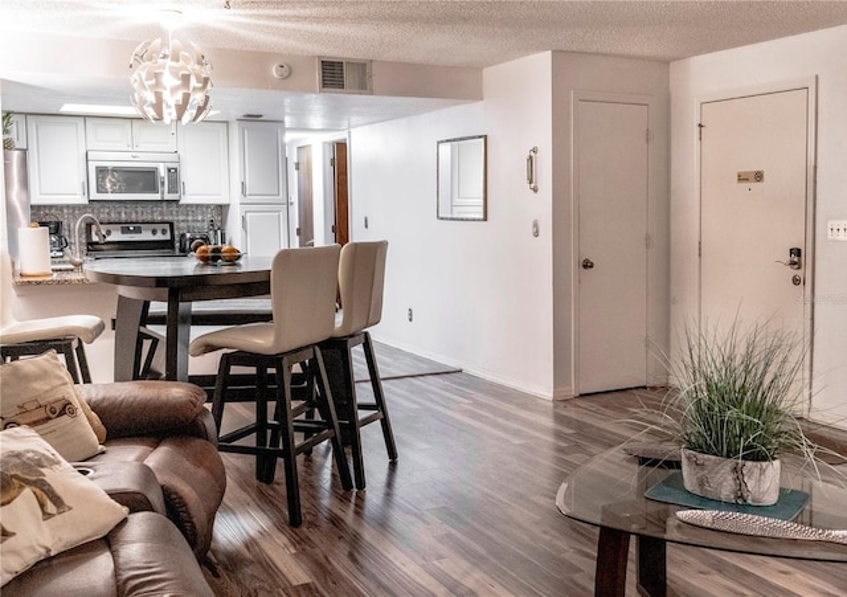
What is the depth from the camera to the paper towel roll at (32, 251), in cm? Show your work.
Opposite edges: (33, 226), (35, 276)
Physical size across the view ≈ 27.7 cm
Size in pixels = sqrt((35 - 33)^2 + (276 - 226)^2) = 50 px
Focal length ≈ 890 px
Distance = focal length * physical size / size in pixels = 890 * 27.7 / 50 = 493.1 cm
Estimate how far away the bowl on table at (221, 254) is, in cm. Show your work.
Opposite edges: (194, 254), (242, 255)
Physical size across the view ≈ 24.8 cm
Size in pixels = sqrt((242 - 194)^2 + (255 - 254)^2) = 48 px
Distance = focal length * physical size / size in pixels = 890 * 24.8 / 48 = 459.8 cm
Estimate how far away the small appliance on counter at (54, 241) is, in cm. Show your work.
Opposite edges: (47, 220), (62, 257)
Physical size across the view ≈ 35.8 cm
Size in pixels = sqrt((62 - 47)^2 + (257 - 220)^2) = 40 px
Distance = focal length * physical size / size in pixels = 890 * 35.8 / 40 = 796.5 cm
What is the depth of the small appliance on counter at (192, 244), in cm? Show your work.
Opposite edges: (178, 243), (210, 241)
Physical size across the view ≈ 30.9 cm
Size in pixels = sqrt((210 - 178)^2 + (243 - 241)^2) = 32 px
Distance = focal length * physical size / size in pixels = 890 * 30.9 / 32 = 859.4 cm
